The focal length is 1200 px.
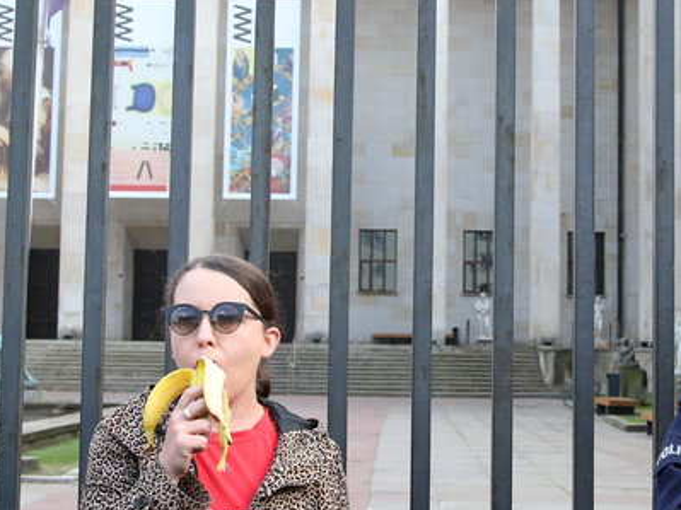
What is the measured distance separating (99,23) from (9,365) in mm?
802

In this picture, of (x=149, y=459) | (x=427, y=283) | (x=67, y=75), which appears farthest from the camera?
(x=67, y=75)

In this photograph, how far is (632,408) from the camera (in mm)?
22798

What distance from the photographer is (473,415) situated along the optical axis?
22.8m

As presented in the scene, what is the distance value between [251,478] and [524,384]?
95.9ft

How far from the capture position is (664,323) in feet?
9.05

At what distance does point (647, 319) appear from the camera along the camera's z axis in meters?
32.6

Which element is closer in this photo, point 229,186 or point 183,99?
point 183,99

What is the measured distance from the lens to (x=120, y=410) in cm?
242

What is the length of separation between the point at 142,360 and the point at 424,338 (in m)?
28.7

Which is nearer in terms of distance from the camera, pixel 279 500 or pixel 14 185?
pixel 279 500

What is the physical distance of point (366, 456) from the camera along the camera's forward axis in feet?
46.0

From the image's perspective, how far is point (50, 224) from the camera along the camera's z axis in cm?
3839

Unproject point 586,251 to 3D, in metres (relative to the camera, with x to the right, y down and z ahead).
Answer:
(0.58, -0.01, 2.81)

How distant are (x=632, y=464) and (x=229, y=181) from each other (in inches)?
845

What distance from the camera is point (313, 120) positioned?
3170 centimetres

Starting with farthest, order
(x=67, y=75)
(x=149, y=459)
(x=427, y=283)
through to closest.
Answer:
(x=67, y=75) > (x=427, y=283) > (x=149, y=459)

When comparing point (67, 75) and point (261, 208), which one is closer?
point (261, 208)

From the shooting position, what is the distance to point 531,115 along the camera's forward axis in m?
33.2

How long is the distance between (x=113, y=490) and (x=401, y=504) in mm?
8140

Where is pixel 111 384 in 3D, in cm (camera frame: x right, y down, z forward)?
(-540, 308, 2926)

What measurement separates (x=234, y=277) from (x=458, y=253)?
113 ft

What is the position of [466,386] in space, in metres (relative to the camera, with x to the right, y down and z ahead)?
(3.16, 3.30, 29.96)
